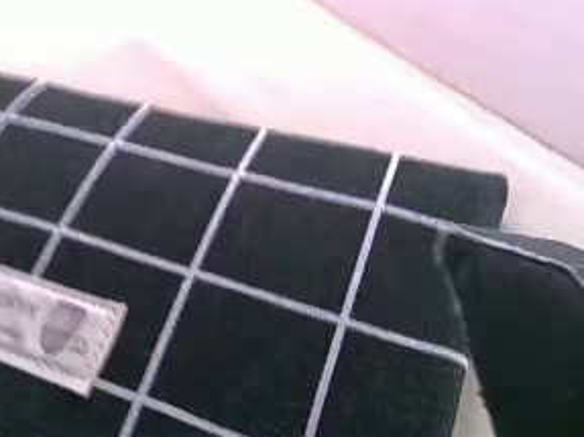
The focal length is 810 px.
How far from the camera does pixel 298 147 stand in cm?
23.8

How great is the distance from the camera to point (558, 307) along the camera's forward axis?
0.084 metres

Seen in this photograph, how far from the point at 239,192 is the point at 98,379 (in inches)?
2.53

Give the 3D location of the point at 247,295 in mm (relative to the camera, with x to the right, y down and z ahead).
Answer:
(-12, 19, 203)

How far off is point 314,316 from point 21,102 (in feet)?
0.407

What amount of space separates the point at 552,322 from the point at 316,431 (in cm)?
10.7

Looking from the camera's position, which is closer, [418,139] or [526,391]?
[526,391]

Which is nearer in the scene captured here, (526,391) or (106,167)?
(526,391)

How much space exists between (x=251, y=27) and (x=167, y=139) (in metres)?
0.055

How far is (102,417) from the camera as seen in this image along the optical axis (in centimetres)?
18.5

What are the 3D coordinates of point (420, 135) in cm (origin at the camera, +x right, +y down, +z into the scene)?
(3.5, -2.3, 23.0)

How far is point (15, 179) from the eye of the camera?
230 mm

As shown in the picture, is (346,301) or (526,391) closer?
(526,391)

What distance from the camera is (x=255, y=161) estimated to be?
23.1 centimetres

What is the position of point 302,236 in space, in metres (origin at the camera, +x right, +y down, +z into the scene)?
(0.002, 0.004, 0.213)

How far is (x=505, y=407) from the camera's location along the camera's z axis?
93 mm

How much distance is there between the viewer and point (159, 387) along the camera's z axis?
0.621 feet

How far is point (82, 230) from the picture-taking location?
21.6 cm

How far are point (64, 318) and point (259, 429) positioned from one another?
0.185ft

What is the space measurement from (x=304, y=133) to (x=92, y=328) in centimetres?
8.1

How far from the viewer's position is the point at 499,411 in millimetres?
95
